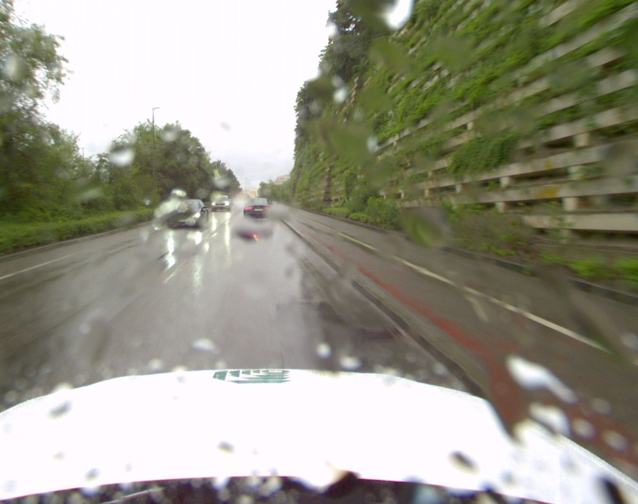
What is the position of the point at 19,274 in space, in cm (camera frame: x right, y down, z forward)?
(-590, 47, 848)

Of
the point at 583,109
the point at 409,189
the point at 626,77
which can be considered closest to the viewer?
the point at 626,77

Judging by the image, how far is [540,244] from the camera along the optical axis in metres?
9.88

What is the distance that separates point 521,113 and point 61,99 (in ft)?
48.8

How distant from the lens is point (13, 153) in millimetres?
13950

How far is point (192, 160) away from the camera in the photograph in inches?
1737

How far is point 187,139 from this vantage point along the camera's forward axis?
41.4 m

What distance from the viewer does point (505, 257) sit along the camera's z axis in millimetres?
8944

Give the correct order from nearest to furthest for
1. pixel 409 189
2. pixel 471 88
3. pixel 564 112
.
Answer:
pixel 564 112 < pixel 471 88 < pixel 409 189

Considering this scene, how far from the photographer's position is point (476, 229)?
12.4 metres

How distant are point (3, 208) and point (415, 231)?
1266 centimetres

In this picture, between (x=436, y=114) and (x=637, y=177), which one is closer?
(x=637, y=177)

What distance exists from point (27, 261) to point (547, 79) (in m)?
12.3

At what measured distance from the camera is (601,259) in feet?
23.6

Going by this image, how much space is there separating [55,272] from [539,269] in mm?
8746

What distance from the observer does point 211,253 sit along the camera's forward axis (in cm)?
1204

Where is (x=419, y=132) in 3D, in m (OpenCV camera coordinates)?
(3.46, -4.30, 17.18)

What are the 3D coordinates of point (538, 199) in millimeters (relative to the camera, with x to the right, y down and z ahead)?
(4473, -1162, 10607)

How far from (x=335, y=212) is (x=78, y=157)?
47.0 feet

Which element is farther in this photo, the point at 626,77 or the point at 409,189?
the point at 409,189

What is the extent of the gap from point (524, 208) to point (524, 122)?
6.36 feet

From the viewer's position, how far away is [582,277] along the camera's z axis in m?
7.25

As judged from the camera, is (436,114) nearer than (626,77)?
No
